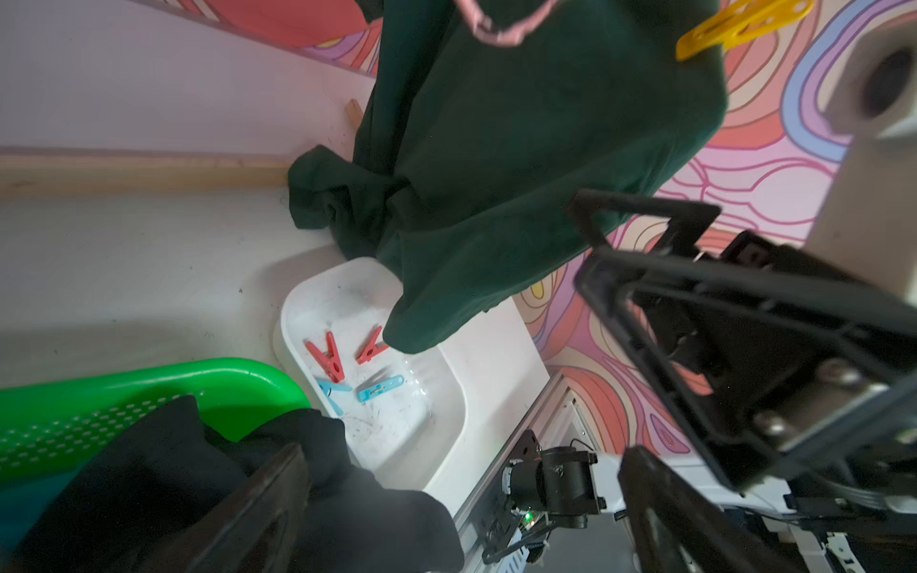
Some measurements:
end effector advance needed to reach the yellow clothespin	6.2 in.
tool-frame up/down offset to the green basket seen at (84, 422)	2.5 in down.
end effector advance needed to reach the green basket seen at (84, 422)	2.7 in.
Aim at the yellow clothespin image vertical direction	Up.
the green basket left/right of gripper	Left.
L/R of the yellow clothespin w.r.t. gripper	Right.
